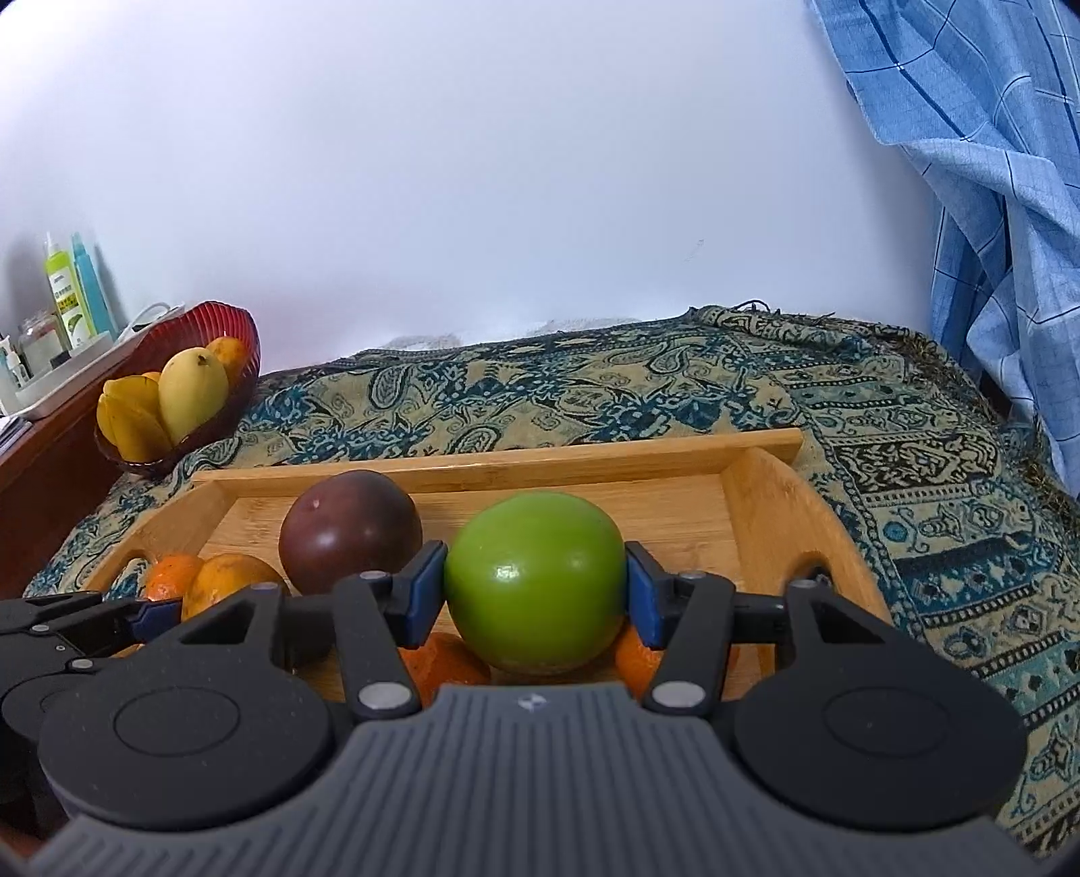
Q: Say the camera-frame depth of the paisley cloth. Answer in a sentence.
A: It's about 19.3 centimetres away.
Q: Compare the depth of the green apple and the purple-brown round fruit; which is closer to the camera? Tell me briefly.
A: Should be the green apple.
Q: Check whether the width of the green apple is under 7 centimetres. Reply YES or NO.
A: YES
